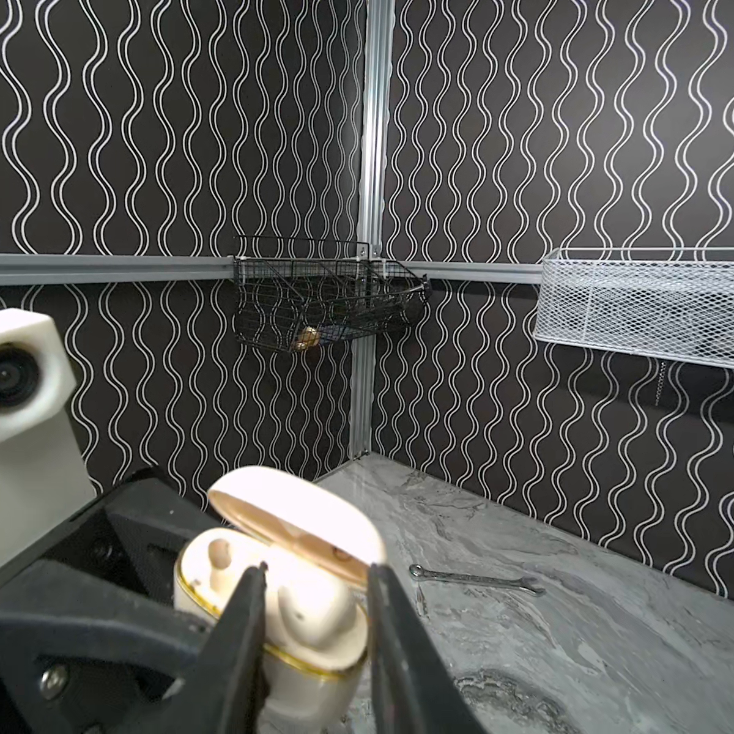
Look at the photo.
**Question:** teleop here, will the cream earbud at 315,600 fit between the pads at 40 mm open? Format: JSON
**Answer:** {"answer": true}

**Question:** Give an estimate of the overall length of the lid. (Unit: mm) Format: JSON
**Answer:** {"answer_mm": 52}

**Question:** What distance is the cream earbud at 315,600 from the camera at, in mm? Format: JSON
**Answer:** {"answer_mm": 93}

